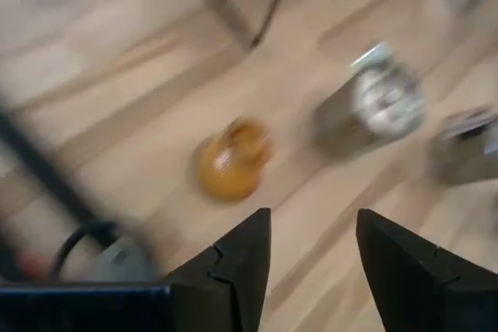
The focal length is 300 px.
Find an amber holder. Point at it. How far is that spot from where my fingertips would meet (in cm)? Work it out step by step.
Where the fingertips would meet: at (316, 221), depth ≈ 11.0 cm
Amber holder: at (232, 159), depth ≈ 22.8 cm
Forward = object depth - fingertip depth = 22.8 - 11.0 = 11.8 cm
Right of the fingertips ≈ -5.3 cm
Down from the fingertips ≈ -2.7 cm
Straight-line distance = √(forward² + right² + down²) = √(11.8² + (-5.3)² + (-2.7)²) = 13.2 cm
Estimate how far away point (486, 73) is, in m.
0.361
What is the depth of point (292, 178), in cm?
26.7
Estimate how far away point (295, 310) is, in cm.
24.7
